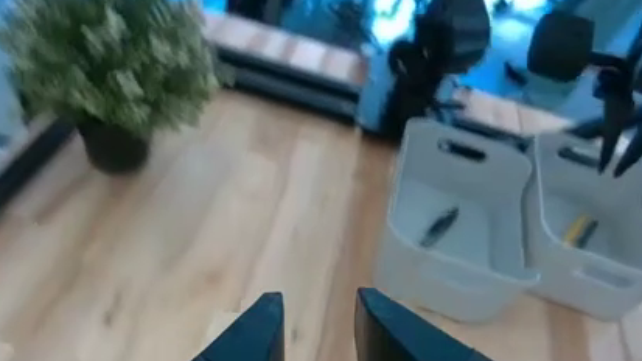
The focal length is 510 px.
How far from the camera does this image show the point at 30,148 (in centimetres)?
50.4

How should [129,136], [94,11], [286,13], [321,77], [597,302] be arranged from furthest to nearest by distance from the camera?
[286,13] > [321,77] > [597,302] > [129,136] > [94,11]

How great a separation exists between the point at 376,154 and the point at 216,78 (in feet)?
0.849

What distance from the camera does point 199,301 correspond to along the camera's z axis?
1.425ft

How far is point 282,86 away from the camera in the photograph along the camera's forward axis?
0.695m

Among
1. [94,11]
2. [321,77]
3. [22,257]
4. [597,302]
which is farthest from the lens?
[321,77]

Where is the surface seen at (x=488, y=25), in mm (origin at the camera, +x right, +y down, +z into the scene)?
(180, -167, 585)

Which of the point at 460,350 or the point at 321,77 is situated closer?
the point at 460,350

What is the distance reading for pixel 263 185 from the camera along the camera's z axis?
0.563m

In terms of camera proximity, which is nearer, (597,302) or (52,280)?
(52,280)

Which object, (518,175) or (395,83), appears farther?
(395,83)

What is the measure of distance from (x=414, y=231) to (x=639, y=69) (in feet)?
0.816

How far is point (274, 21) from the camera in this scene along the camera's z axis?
2058 millimetres

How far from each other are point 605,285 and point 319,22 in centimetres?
220.6

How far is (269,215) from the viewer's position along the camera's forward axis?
20.99 inches

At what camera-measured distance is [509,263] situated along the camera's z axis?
20.11 inches

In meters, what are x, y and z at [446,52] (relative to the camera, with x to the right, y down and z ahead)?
(0.137, -0.141, 0.588)

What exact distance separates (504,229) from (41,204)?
0.479m

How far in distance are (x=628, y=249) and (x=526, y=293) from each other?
13.5 cm

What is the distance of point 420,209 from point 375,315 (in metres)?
0.510

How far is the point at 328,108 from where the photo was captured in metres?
0.681

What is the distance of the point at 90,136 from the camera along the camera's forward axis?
0.479 meters

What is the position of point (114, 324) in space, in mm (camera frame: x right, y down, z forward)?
(-173, 120, 397)
